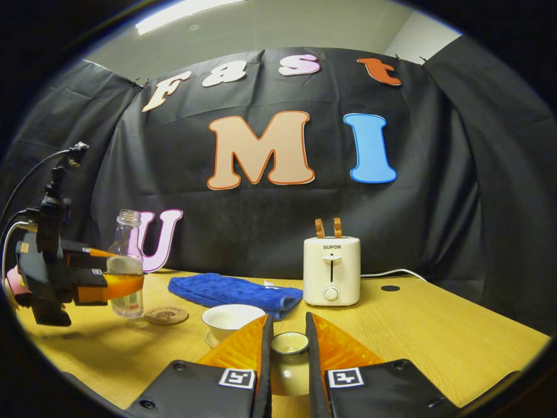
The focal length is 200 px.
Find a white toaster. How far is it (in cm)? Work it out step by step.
Pixel: (331, 256)
Endpoints: (304, 271), (359, 271)
Size in pixels = 359 - 304 = 55 px
True size ≈ 12.2 cm
Distance = focal length · true size / size in pixels = 200 · 12.2 / 55 = 44.4 cm
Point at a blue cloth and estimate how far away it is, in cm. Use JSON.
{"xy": [209, 289], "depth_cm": 43.7}
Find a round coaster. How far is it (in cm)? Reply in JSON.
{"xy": [164, 315], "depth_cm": 30.8}
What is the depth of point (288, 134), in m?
0.644
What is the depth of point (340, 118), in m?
0.630
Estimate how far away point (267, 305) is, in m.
0.353
